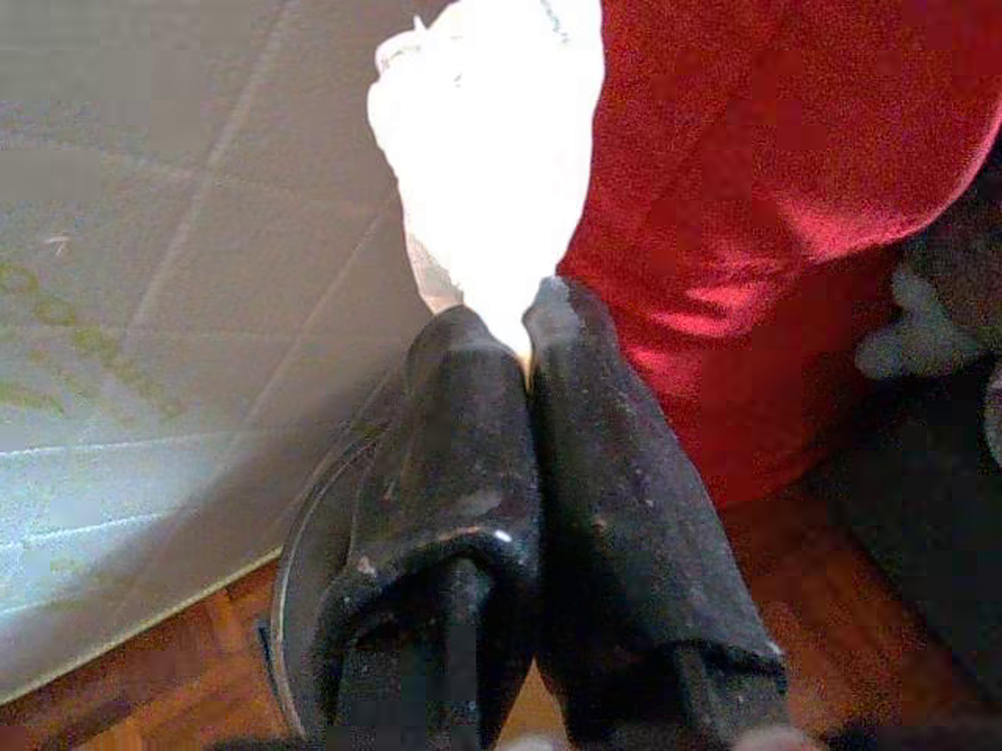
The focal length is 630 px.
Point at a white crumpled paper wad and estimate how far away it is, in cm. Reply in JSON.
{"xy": [493, 149], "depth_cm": 9.7}
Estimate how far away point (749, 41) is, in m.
0.176
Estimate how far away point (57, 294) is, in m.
0.285
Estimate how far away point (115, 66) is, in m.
0.222
